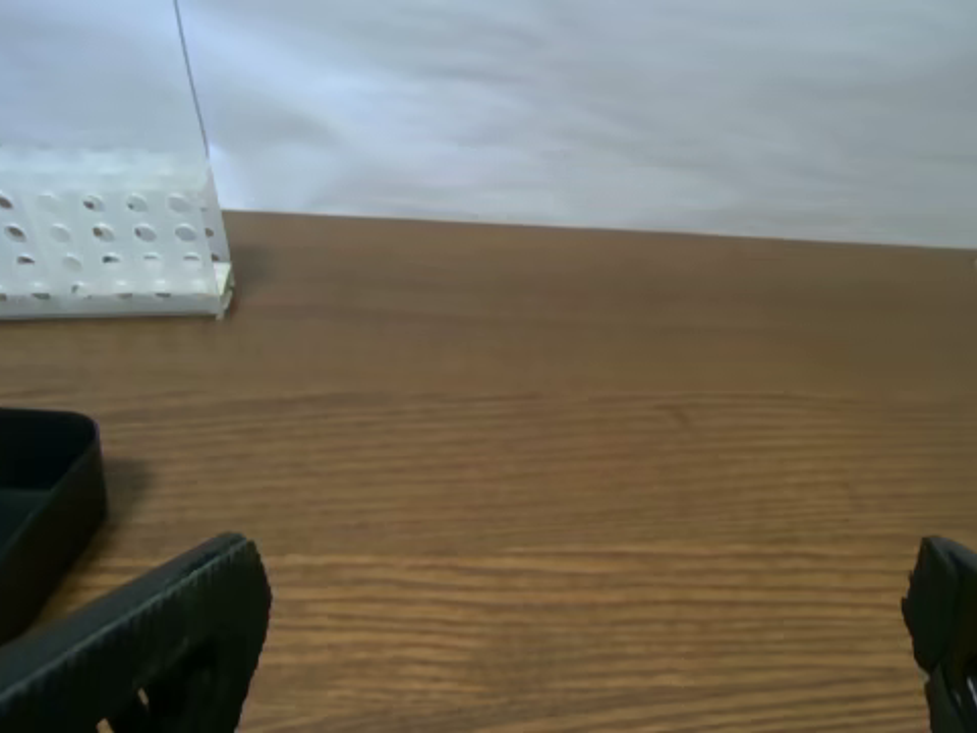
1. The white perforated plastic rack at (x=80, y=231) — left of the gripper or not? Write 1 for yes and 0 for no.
1
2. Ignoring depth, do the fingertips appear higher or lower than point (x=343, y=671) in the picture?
Higher.
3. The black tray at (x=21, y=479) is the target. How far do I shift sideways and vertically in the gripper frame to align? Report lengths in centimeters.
Left by 26.8 cm, down by 11.8 cm.
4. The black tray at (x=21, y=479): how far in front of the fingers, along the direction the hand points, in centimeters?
About 17.1 cm.
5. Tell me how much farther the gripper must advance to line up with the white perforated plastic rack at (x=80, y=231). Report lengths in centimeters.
About 30.9 cm.
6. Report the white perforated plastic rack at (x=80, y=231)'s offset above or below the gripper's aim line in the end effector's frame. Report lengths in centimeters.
Down by 3.9 cm.
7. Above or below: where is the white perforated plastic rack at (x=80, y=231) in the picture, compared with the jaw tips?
Above.
